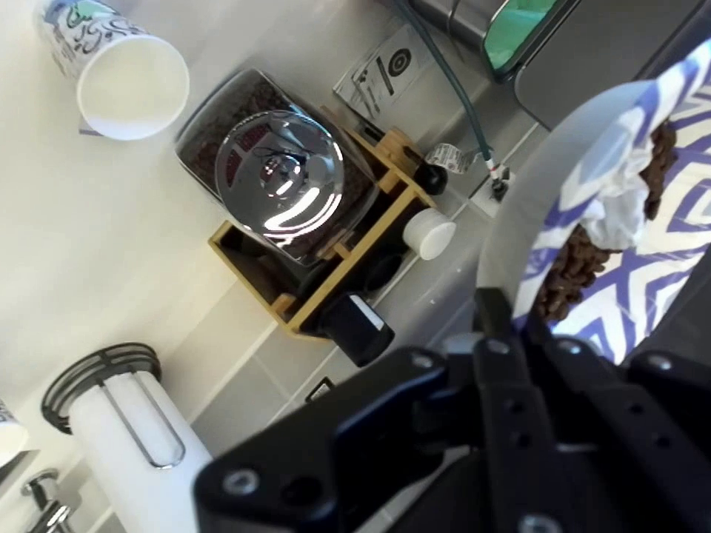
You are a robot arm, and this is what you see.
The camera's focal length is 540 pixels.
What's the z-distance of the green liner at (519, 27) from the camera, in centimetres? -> 60.2 centimetres
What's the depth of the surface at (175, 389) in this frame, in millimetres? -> 924 millimetres
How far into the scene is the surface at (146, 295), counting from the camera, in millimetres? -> 792 millimetres
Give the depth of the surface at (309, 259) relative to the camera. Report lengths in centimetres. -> 64.3 centimetres
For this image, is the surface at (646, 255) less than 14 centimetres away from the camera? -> no
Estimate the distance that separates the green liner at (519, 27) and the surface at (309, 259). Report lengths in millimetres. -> 357 millimetres
